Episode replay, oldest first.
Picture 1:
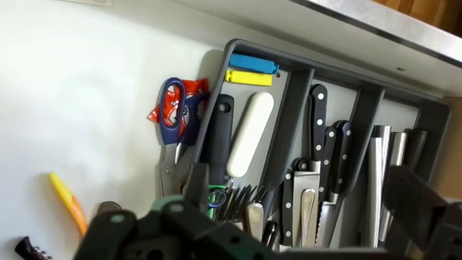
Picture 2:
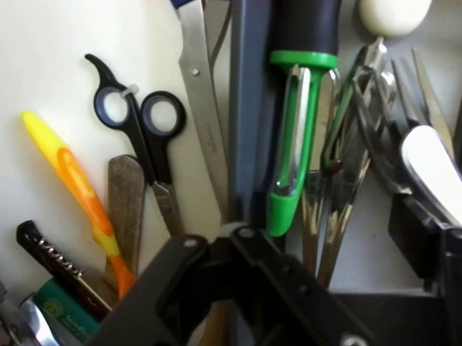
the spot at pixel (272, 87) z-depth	16.8 cm
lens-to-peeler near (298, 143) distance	16.1 cm
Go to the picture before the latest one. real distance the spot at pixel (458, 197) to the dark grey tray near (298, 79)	26.9 cm
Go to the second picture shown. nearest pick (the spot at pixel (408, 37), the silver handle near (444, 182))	the silver handle near (444, 182)
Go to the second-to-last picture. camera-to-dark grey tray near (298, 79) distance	41.2 cm
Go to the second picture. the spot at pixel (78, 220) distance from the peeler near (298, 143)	18.5 cm
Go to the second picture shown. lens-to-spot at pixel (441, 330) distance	7.8 cm
